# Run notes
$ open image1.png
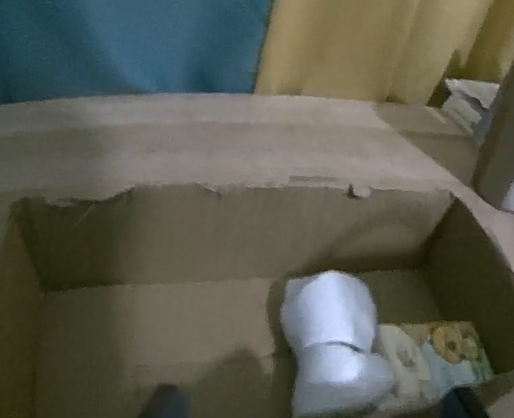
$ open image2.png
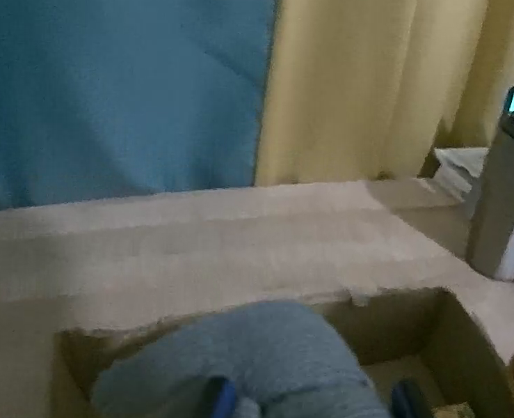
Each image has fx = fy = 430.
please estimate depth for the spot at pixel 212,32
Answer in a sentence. From the lens, the spot at pixel 212,32 is about 15.7in away.
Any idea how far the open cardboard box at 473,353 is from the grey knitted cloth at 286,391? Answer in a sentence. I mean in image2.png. The vector from the open cardboard box at 473,353 to the grey knitted cloth at 286,391 has a length of 7.3in.
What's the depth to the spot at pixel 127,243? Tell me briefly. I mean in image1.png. The camera depth at the spot at pixel 127,243 is 8.8in.
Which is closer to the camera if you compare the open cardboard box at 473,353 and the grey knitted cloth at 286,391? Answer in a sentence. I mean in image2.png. Measured from the camera, the closer of the open cardboard box at 473,353 and the grey knitted cloth at 286,391 is the grey knitted cloth.
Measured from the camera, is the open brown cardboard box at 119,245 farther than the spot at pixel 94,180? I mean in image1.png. No.
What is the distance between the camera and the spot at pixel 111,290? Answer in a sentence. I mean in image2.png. From where the picture was taken, the spot at pixel 111,290 is about 13.8in away.
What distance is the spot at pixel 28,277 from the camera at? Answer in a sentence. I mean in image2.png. The photo places the spot at pixel 28,277 at a depth of 14.1in.
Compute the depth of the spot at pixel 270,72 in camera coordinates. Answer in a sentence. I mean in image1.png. The spot at pixel 270,72 lies at roughly 18.5in from the camera.
